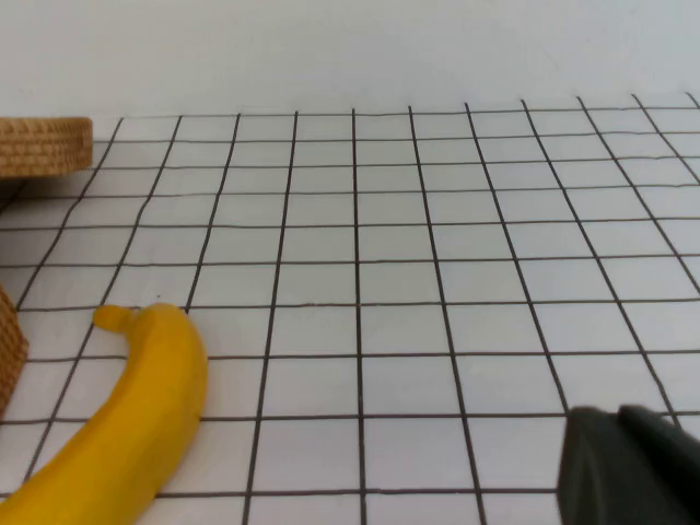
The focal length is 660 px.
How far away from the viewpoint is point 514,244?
17.80 inches

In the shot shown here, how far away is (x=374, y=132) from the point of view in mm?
571

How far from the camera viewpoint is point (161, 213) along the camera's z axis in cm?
46.9

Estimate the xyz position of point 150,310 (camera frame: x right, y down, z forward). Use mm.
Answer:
(-103, 17, 348)

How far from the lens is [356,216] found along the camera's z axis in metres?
0.475

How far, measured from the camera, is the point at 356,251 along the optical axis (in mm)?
442

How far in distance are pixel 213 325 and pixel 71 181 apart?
0.200 metres

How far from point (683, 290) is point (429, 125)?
0.258 m

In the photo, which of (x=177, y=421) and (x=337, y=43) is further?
(x=337, y=43)

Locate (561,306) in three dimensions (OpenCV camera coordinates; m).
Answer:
(0.129, 0.018, 0.403)

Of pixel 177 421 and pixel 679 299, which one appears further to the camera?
pixel 679 299

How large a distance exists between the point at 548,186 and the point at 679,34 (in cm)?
22.2

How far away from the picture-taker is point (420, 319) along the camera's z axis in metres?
0.391

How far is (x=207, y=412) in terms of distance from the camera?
13.13 inches

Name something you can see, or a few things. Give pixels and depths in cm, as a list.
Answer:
- banana (131, 427): 28.2 cm

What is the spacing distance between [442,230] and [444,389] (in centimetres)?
14.7

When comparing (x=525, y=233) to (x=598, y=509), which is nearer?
(x=598, y=509)

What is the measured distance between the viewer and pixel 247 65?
22.43 inches
